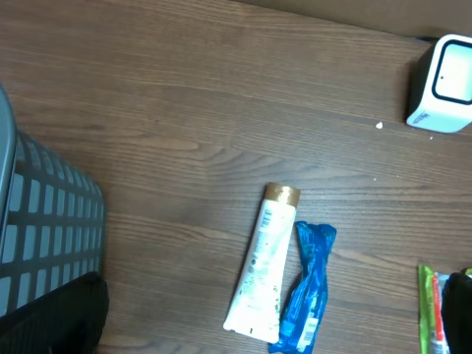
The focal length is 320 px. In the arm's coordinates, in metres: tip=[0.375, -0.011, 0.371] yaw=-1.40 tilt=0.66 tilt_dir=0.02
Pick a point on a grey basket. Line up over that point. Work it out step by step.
Grey basket: at (29, 202)
Where the gripper would land: (239, 250)
Offset right in the picture ≈ -0.166 m
Offset up in the picture ≈ 0.042 m
Picture right, in the arm's axes = (cos(yaw), sin(yaw)) = (cos(-1.40), sin(-1.40)) = (0.170, -0.985)
Picture up, in the arm's axes = (-sin(yaw), cos(yaw)) = (0.985, 0.170)
Move = offset right × picture right + offset up × picture up = -0.166 × (0.170, -0.985) + 0.042 × (0.985, 0.170) = (0.013, 0.171) m
New position = tip + move = (0.375, -0.011) + (0.013, 0.171) = (0.388, 0.160) m
Distance to move = √(0.013² + 0.171²) = 0.171 m
Already lined up (within 0.02 m)? 0.171 ≥ 0.02, so no
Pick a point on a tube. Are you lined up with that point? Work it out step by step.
Tube: at (252, 320)
Where the gripper would land: (239, 250)
Offset right in the picture ≈ 0.020 m
Offset up in the picture ≈ -0.092 m
Picture right, in the arm's axes = (cos(yaw), sin(yaw)) = (cos(-1.40), sin(-1.40)) = (0.170, -0.985)
Picture up, in the arm's axes = (-sin(yaw), cos(yaw)) = (0.985, 0.170)
Move = offset right × picture right + offset up × picture up = 0.020 × (0.170, -0.985) + (-0.092) × (0.985, 0.170) = (-0.087, -0.035) m
New position = tip + move = (0.375, -0.011) + (-0.087, -0.035) = (0.288, -0.046) m
Distance to move = √((-0.087)² + (-0.035)²) = 0.094 m
Lined up (within 0.02 m)? 0.094 ≥ 0.02, so no
